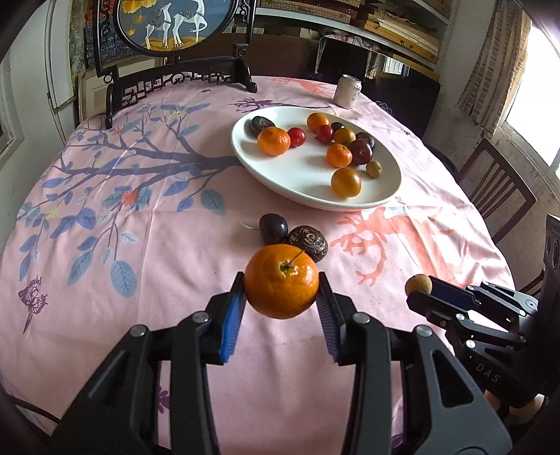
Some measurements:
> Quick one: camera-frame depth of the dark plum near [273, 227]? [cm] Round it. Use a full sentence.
Along the camera's viewing axis, the dark plum near [273, 227] is 20 centimetres out.
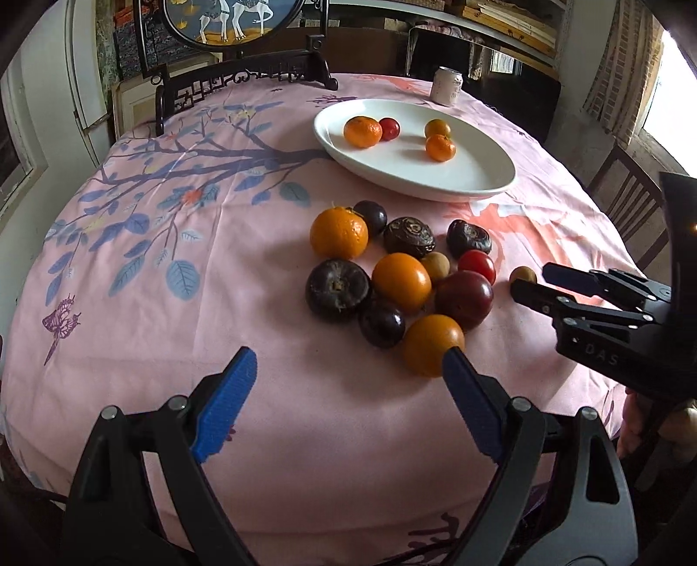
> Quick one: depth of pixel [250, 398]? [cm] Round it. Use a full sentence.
Along the camera's viewing axis, pixel [250, 398] is 13 centimetres out.
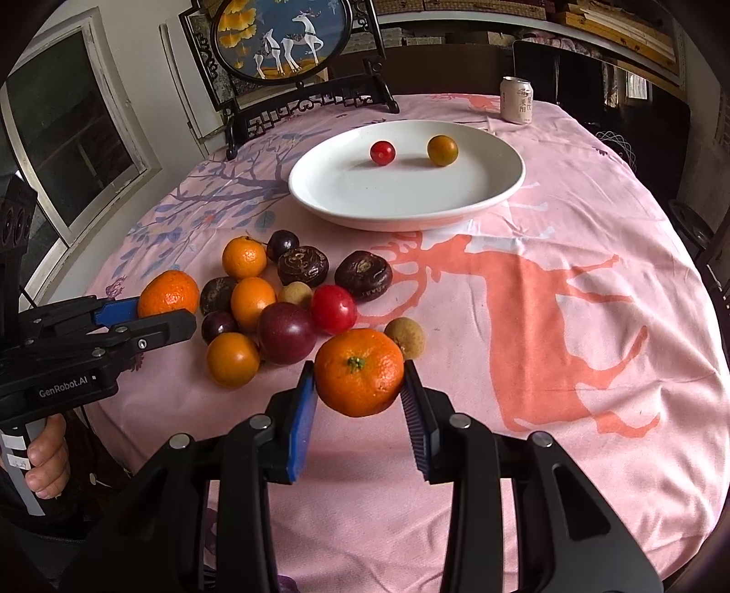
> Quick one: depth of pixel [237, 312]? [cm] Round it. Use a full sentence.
Along the camera's viewing axis, pixel [237, 312] is 19 centimetres out.
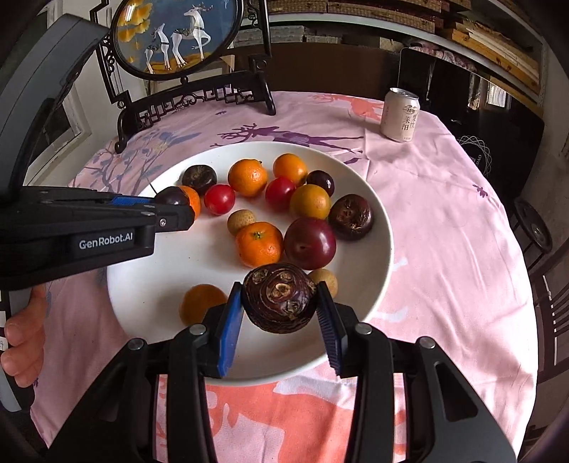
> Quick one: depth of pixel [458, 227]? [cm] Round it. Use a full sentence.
Along the camera's viewing axis, pixel [458, 227] is 19 centimetres out.
